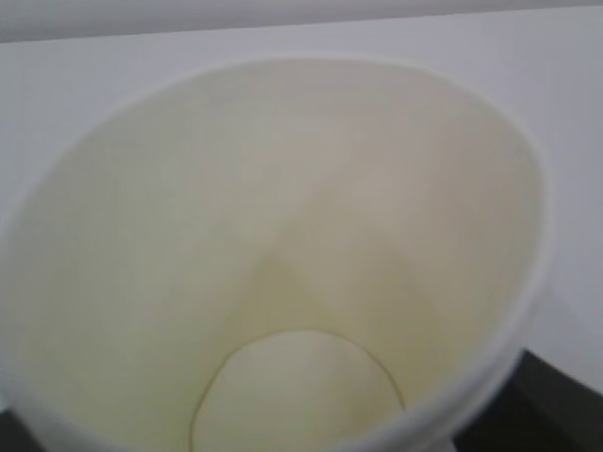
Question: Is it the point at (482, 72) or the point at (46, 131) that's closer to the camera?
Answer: point at (46, 131)

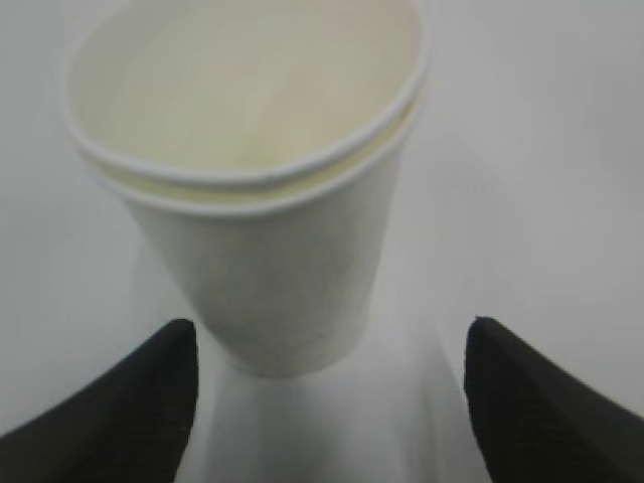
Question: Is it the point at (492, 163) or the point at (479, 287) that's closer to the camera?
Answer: point at (479, 287)

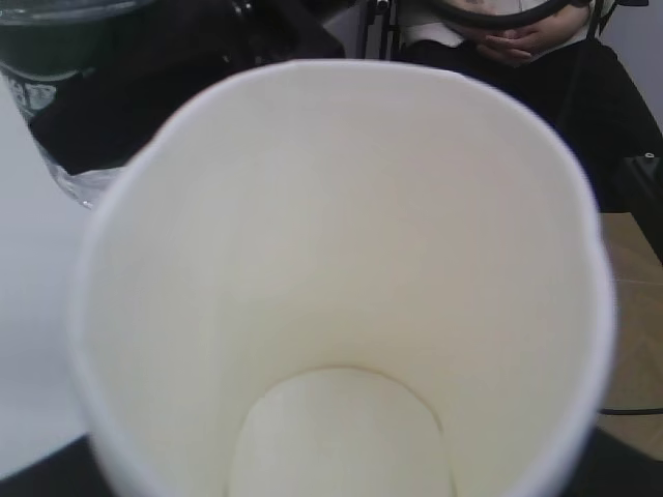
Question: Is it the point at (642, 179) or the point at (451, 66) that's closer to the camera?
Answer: point at (642, 179)

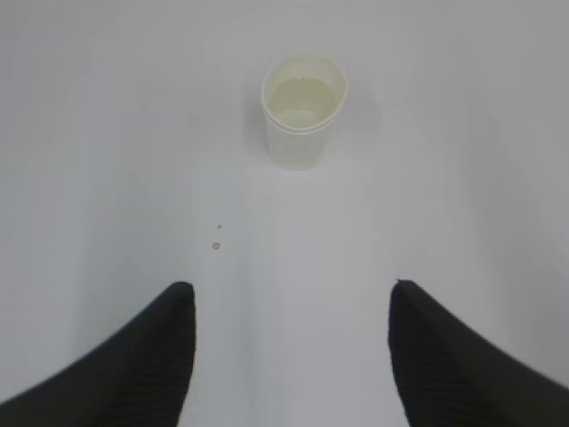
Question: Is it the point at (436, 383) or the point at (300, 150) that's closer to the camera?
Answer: point at (436, 383)

